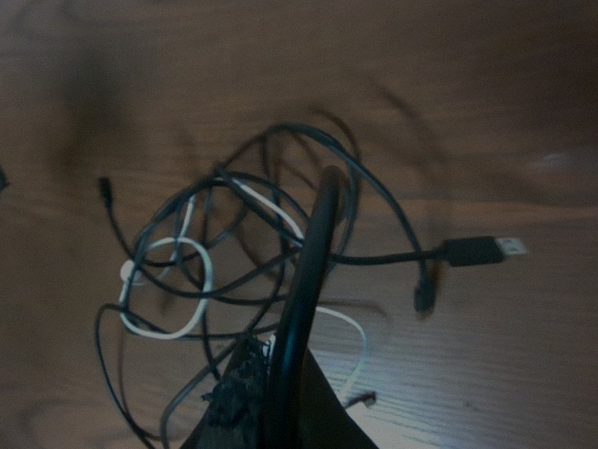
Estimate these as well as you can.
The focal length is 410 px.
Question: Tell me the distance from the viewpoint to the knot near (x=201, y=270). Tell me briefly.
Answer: Maybe 0.352 meters.

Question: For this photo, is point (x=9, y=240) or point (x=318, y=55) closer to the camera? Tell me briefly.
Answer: Going with point (x=318, y=55).

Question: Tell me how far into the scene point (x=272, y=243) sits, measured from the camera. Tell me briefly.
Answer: The depth is 0.332 meters.

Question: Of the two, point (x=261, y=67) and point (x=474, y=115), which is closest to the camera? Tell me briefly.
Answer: Point (x=474, y=115), I think.

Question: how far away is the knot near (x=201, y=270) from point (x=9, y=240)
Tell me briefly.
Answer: Close to 0.269 meters.

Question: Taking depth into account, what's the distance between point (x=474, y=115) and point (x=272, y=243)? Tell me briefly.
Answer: Estimated: 0.174 meters.

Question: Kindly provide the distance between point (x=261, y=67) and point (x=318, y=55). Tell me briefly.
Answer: ~0.052 meters

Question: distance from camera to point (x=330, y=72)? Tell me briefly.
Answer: It's 0.328 meters away.

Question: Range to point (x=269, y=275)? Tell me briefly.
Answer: The camera is 0.331 meters from point (x=269, y=275).

